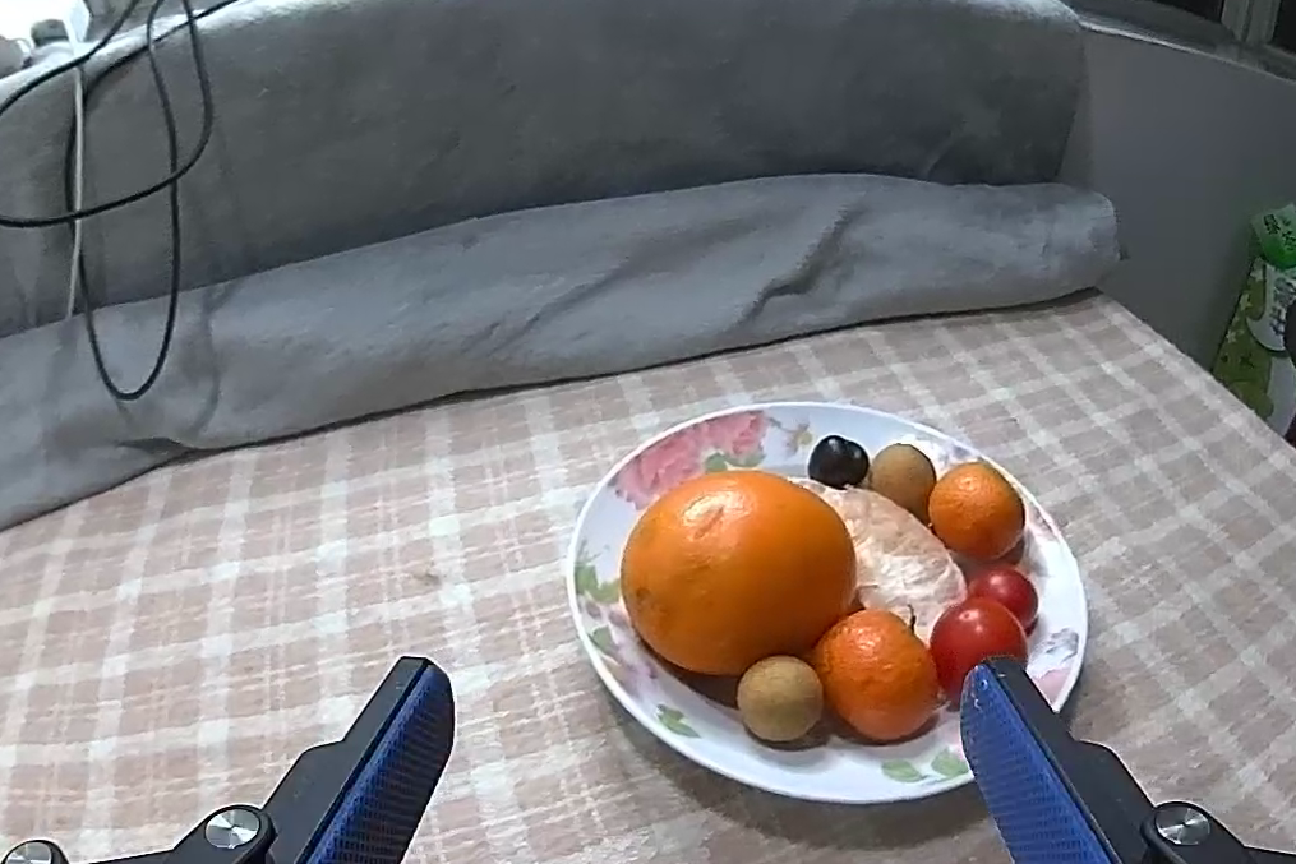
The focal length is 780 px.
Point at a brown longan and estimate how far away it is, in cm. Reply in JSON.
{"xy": [782, 701], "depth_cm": 20.9}
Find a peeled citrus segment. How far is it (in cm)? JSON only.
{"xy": [896, 560], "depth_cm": 26.5}
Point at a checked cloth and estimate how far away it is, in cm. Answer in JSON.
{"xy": [213, 605], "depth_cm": 26.3}
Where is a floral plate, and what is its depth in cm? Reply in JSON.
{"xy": [813, 777], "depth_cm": 19.9}
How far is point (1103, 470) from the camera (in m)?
0.356
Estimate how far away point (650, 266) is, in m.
0.397
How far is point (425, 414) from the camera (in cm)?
36.6
